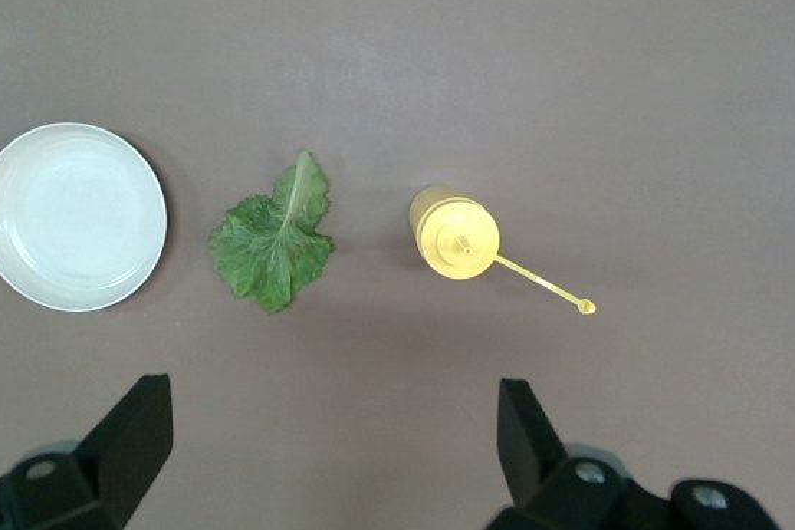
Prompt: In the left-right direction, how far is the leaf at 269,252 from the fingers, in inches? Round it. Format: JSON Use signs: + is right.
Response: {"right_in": -4}

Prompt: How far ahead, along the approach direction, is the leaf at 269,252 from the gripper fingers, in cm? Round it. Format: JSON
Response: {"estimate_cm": 42}

